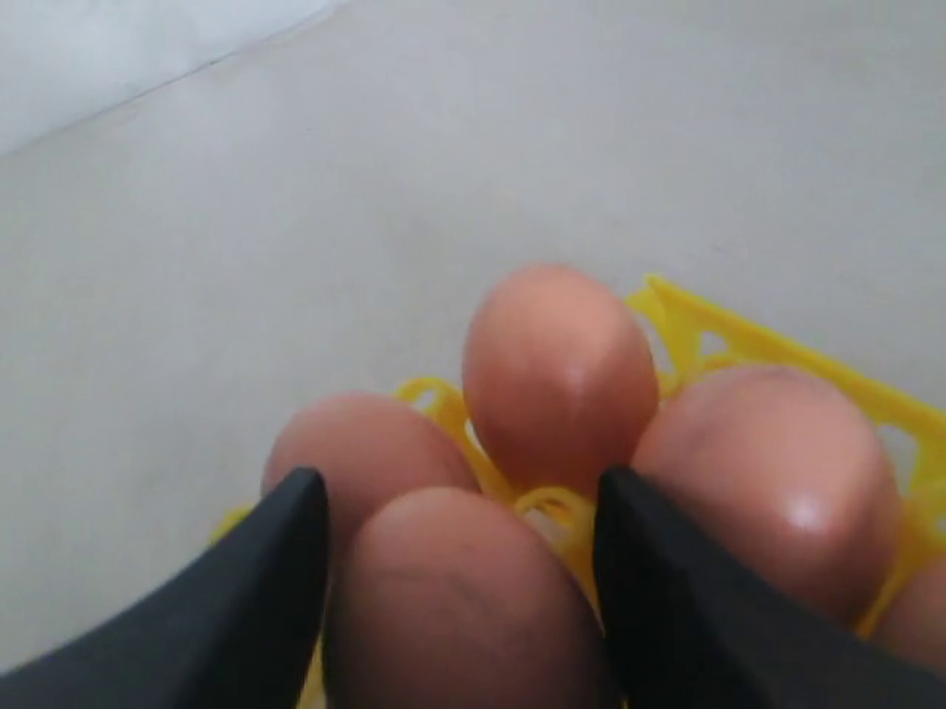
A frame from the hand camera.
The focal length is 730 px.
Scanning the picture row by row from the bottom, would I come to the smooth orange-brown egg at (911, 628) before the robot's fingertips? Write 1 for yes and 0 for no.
1
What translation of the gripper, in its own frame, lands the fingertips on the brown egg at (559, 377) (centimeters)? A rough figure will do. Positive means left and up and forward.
[-2, 1, 2]
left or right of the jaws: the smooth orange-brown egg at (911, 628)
right
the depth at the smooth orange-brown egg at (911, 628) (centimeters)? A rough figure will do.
9
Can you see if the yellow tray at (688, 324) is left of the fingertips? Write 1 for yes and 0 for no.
0
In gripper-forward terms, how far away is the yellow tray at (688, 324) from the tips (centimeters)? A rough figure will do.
12
